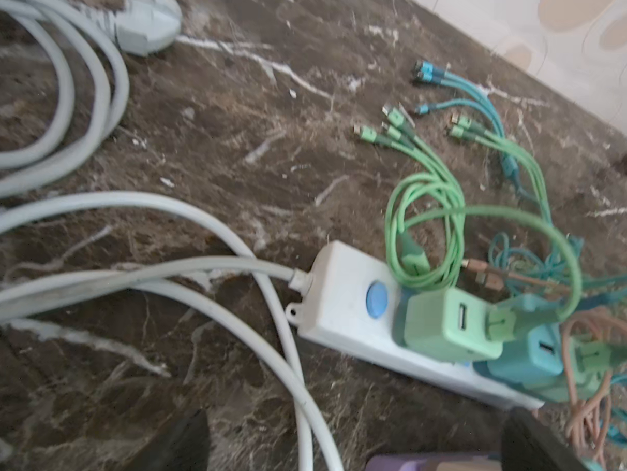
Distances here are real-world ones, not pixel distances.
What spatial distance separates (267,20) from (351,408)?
0.284m

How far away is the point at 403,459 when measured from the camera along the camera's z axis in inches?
7.32

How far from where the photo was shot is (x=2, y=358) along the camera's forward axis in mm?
157

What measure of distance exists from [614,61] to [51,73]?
731 millimetres

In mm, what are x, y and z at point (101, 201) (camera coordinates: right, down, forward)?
(-102, -16, 184)

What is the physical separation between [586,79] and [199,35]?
2.074 ft

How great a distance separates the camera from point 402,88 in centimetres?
34.1

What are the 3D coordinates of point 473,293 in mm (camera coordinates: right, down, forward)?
(136, 45, 278)

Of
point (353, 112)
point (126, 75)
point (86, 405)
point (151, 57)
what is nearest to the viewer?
point (86, 405)

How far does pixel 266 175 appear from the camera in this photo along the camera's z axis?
0.239m

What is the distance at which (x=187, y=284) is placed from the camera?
7.66 inches

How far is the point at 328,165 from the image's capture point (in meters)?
0.265

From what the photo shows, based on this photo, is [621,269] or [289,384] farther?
[621,269]

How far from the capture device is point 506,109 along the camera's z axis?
42.0 centimetres

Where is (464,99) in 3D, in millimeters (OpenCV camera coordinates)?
(178, -149, 385)

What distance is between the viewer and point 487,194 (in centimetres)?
33.8

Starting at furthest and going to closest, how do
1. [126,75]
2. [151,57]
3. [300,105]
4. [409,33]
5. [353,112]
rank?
[409,33] > [353,112] > [300,105] > [151,57] > [126,75]

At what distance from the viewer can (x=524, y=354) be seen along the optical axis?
0.180 meters

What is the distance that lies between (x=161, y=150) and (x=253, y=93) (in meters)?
0.081

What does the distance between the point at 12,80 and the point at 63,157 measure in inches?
2.30

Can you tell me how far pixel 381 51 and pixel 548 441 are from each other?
13.92 inches

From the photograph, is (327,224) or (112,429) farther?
(327,224)

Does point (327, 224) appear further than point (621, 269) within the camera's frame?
No
